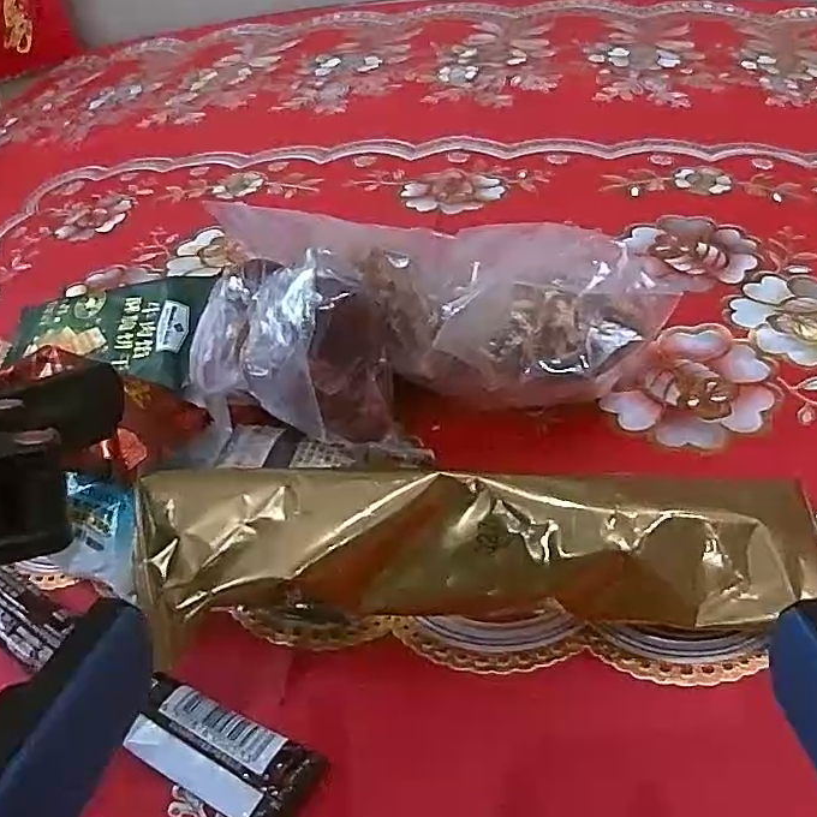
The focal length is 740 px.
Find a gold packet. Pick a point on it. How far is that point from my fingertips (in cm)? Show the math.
Where the fingertips would meet: pixel (466, 590), depth ≈ 12.9 cm
Gold packet: pixel (482, 550), depth ≈ 15.7 cm
Ahead = object depth − fingertip depth = 15.7 − 12.9 = 2.8 cm
Right of the fingertips ≈ 0.4 cm
Down from the fingertips ≈ -0.1 cm
Total distance = √(ahead² + right² + down²) = √(2.8² + 0.4² + (-0.1)²) = 2.8 cm
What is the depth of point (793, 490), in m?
0.184
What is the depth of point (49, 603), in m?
0.190
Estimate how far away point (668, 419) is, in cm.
22.8
